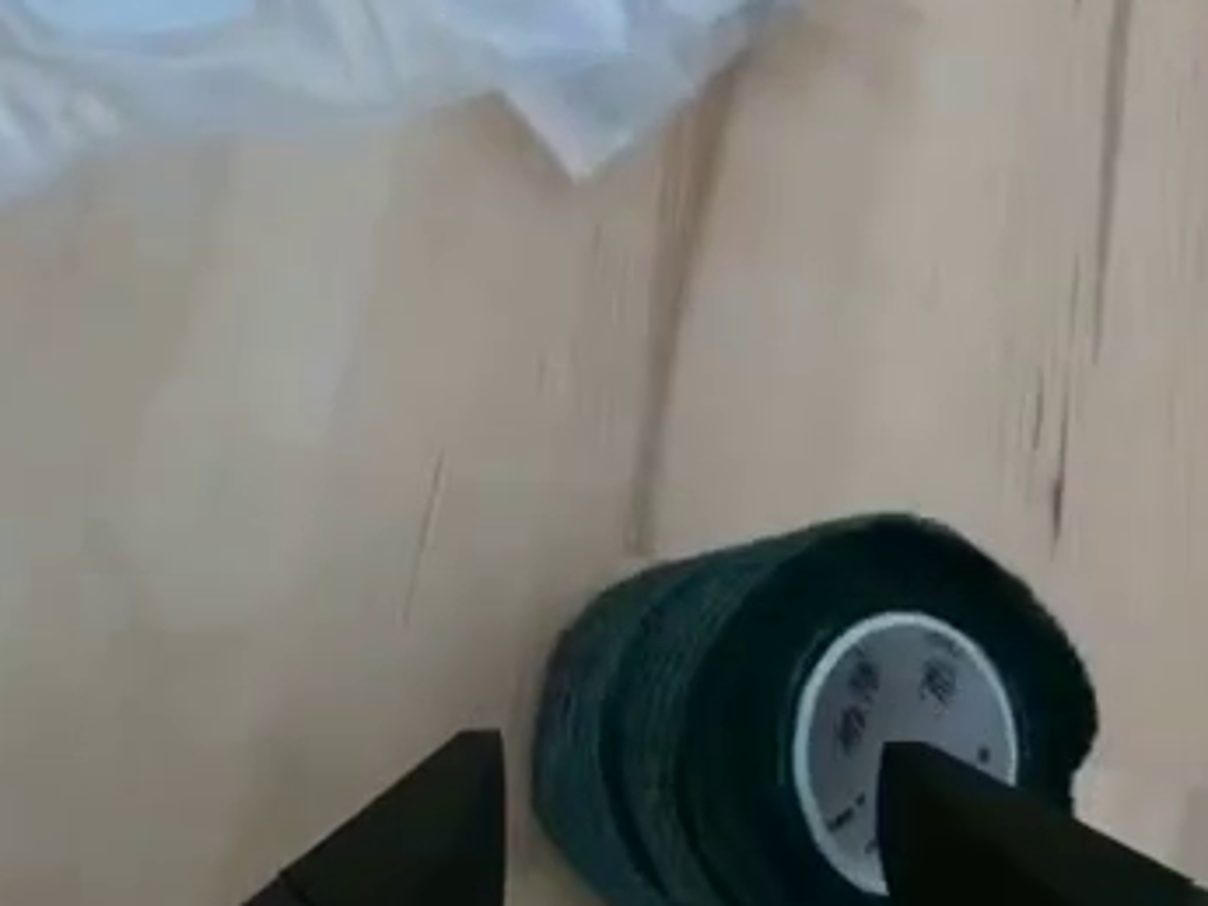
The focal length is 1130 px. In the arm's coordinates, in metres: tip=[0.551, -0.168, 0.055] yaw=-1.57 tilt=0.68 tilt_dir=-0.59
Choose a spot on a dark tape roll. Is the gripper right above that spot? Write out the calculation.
Dark tape roll: pixel (789, 750)
Where the gripper would land: (595, 786)
Error right in the image ≈ 0.012 m
Error up in the image ≈ 0.004 m
Image right, in the arm's axes = (cos(yaw), sin(yaw)) = (cos(-1.57), sin(-1.57)) = (0.001, -1.000)
Image up, in the arm's axes = (-sin(yaw), cos(yaw)) = (1.000, 0.001)
Move = error right * image right + error up * image up = 0.012 * (0.001, -1.000) + 0.004 * (1.000, 0.001) = (0.004, -0.012) m
Target = tip + move = (0.551, -0.168) + (0.004, -0.012) = (0.555, -0.180) m
Length of the move = sqrt(0.004^2 + (-0.012)^2) = 0.013 m
Lined up (within 0.02 m)? 0.013 < 0.02, so yes
